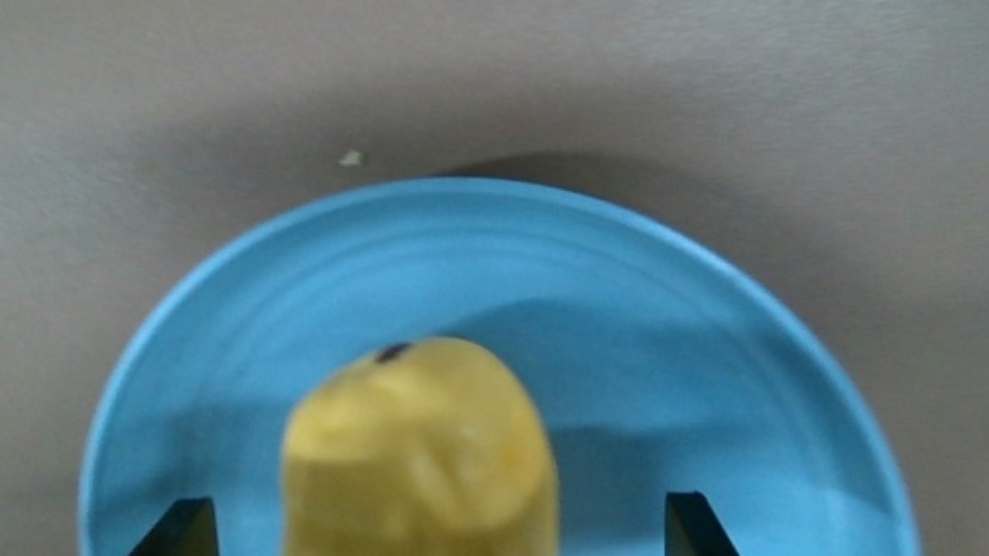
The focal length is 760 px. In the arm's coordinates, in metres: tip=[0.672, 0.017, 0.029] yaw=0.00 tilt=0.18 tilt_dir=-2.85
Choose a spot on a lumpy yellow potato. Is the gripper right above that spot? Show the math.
Lumpy yellow potato: pixel (423, 515)
Going straight down, the gripper lands at: (442, 511)
Gap right in the picture ~ 0.001 m
Gap up in the picture ~ 0.009 m
Picture right, in the arm's axes = (cos(yaw), sin(yaw)) = (cos(0.00), sin(0.00)) = (1.000, 0.000)
Picture up, in the arm's axes = (-sin(yaw), cos(yaw)) = (0.000, 1.000)
Move = gap right * picture right + gap up * picture up = 0.001 * (1.000, 0.000) + 0.009 * (0.000, 1.000) = (0.001, 0.009) m
Goal = tip + move = (0.672, 0.017) + (0.001, 0.009) = (0.673, 0.026) m
Distance to move = sqrt(0.001**2 + 0.009**2) = 0.009 m
Lined up (within 0.02 m)? 0.009 < 0.02, so yes
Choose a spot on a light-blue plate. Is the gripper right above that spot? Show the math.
Light-blue plate: pixel (722, 411)
Going straight down, the gripper lands at: (442, 511)
Gap right in the picture ~ 0.061 m
Gap up in the picture ~ 0.016 m
Picture right, in the arm's axes = (cos(yaw), sin(yaw)) = (cos(0.00), sin(0.00)) = (1.000, 0.000)
Picture up, in the arm's axes = (-sin(yaw), cos(yaw)) = (0.000, 1.000)
Move = gap right * picture right + gap up * picture up = 0.061 * (1.000, 0.000) + 0.016 * (0.000, 1.000) = (0.061, 0.016) m
Goal = tip + move = (0.672, 0.017) + (0.061, 0.016) = (0.733, 0.033) m
Distance to move = sqrt(0.061**2 + 0.016**2) = 0.063 m
Lined up (within 0.02 m)? 0.063 >= 0.02, so no
